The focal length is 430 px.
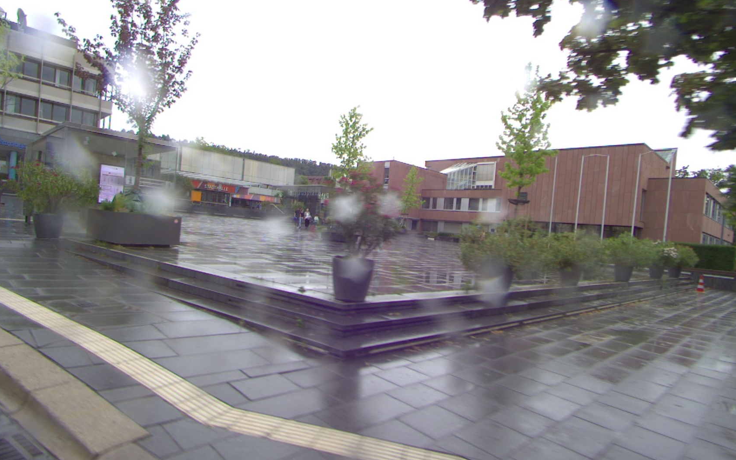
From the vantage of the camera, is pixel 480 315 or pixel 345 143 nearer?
pixel 480 315

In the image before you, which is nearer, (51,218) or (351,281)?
(351,281)

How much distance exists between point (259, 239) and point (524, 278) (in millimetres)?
12529

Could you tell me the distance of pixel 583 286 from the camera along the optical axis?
38.8 feet

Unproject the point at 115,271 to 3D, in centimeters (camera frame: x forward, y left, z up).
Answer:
(803, 469, -74)

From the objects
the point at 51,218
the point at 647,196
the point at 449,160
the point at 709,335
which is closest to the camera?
the point at 709,335

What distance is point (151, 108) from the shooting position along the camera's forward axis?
34.9 ft

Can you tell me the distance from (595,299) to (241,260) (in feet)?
29.6

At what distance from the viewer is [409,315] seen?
630 cm

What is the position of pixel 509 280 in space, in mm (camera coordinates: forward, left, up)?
(8723, -2899, -991)

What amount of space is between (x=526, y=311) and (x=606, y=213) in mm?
33786

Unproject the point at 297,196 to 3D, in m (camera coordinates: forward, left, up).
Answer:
(58.56, 9.57, 4.35)

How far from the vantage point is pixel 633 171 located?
1409 inches

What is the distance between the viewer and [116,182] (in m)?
14.5

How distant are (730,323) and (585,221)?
30.3 meters

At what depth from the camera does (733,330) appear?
9126mm

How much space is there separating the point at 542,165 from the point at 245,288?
1214 cm

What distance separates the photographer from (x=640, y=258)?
14.5 m

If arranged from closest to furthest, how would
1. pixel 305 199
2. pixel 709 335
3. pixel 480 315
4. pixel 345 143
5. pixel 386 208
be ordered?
1. pixel 386 208
2. pixel 480 315
3. pixel 709 335
4. pixel 345 143
5. pixel 305 199

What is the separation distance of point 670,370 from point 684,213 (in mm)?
36741

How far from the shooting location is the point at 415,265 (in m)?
12.9

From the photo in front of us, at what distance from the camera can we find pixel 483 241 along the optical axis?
30.1ft
